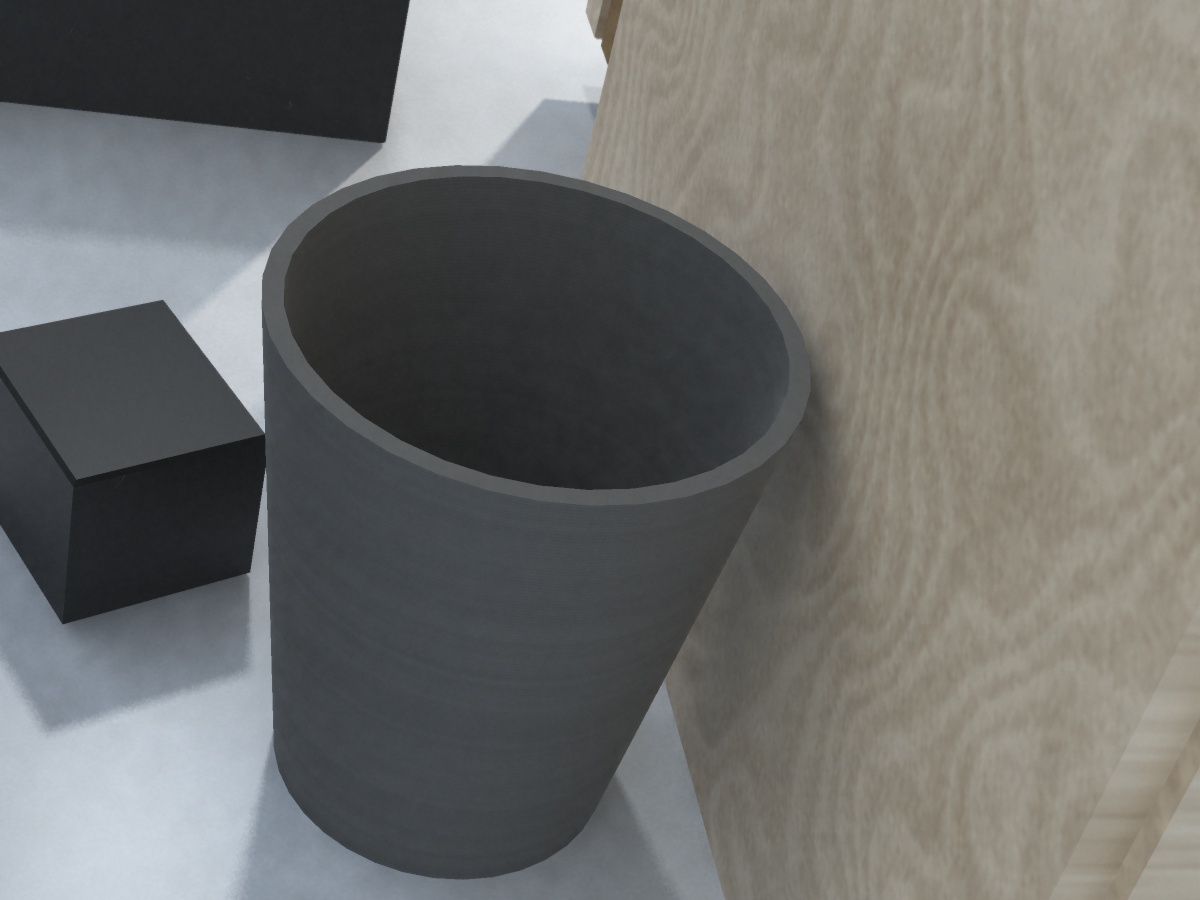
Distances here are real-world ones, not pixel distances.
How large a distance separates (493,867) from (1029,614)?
0.12 meters

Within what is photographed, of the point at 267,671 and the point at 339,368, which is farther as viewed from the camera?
the point at 267,671

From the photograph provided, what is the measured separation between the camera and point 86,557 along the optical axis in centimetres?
36.3

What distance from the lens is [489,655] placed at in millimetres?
306

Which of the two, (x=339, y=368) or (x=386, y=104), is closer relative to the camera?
(x=339, y=368)

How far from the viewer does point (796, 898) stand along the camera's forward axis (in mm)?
324

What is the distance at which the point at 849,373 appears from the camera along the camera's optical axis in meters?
0.31

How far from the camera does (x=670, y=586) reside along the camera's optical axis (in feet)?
1.00

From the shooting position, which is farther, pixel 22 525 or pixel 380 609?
pixel 22 525

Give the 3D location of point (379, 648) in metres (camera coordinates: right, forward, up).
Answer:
(-0.030, 0.311, -0.027)

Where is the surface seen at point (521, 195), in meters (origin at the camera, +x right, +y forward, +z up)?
(-0.012, 0.341, 0.038)

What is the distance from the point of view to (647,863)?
35.7 centimetres

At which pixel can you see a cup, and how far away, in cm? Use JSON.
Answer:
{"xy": [471, 586], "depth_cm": 29.6}

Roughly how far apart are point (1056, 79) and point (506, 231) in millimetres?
111

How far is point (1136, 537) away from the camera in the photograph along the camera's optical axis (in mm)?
234

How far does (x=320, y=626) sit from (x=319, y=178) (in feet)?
0.63

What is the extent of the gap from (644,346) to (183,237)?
148 mm

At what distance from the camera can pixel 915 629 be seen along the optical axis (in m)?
0.29
